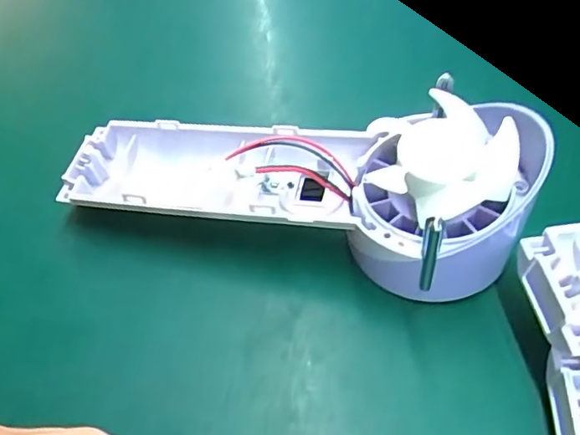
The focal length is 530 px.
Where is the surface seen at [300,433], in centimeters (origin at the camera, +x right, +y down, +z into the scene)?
(0.3, 6.9, 16.9)

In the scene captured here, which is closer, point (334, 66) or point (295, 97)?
point (334, 66)

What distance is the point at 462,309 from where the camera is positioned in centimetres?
19.3

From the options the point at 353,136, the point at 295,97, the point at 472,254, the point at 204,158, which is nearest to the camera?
the point at 472,254

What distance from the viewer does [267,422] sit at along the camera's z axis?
0.174 meters

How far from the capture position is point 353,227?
185mm

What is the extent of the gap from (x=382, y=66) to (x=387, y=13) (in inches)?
2.16

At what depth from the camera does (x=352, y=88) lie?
0.264 meters

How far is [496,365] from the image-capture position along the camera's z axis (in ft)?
0.584

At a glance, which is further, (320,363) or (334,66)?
(334,66)

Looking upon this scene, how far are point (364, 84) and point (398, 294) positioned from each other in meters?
0.116

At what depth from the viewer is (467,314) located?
0.191 m

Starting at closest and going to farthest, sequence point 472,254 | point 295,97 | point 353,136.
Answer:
point 472,254, point 353,136, point 295,97

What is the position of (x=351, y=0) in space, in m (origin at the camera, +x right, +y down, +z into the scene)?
(0.019, -0.067, 0.164)

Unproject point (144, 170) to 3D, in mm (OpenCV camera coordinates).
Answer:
(-67, -22, 246)

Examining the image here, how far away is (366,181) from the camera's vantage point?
193 millimetres

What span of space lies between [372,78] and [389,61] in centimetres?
1.6

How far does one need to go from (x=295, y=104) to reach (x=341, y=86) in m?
0.032

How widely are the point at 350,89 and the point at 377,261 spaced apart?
0.113 m

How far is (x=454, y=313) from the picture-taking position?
7.60 inches

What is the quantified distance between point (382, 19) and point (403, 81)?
0.077 metres

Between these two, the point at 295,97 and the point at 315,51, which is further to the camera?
the point at 295,97

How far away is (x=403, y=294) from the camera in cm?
19.4
